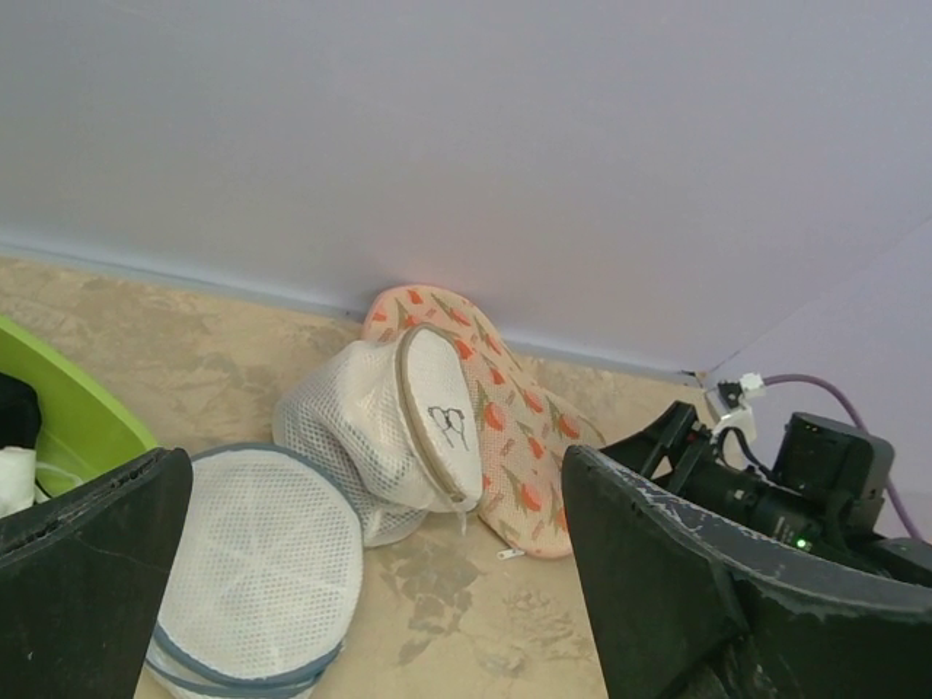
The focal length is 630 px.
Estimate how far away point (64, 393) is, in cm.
41.3
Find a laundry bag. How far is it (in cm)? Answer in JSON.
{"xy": [376, 415], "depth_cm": 46.4}
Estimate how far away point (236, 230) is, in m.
0.58
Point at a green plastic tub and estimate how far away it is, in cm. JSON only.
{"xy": [93, 436], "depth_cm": 42.1}
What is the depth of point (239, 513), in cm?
44.1
